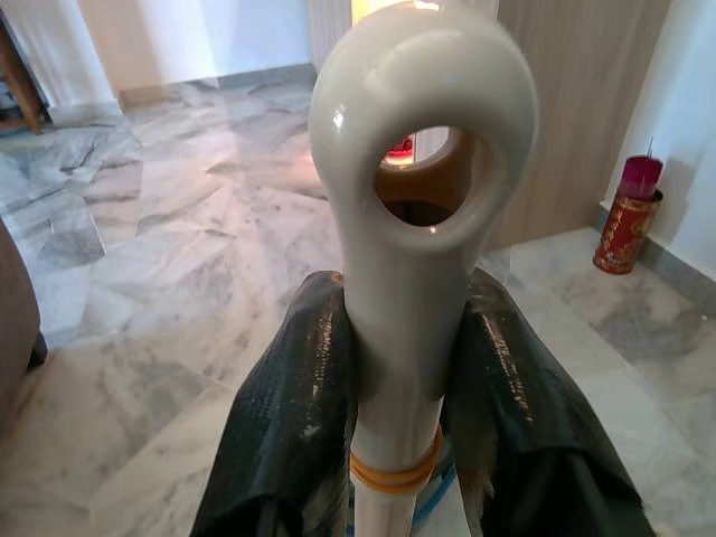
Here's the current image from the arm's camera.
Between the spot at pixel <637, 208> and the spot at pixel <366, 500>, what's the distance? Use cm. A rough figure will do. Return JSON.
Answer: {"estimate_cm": 120}
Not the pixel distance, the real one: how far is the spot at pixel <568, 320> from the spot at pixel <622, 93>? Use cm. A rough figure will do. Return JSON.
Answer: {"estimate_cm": 59}
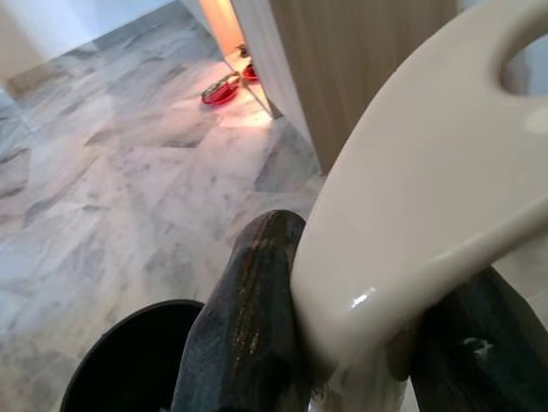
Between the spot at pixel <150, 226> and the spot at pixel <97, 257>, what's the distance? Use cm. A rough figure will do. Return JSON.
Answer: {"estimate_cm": 17}
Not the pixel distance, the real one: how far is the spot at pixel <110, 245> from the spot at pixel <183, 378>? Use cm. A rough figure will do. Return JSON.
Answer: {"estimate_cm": 129}
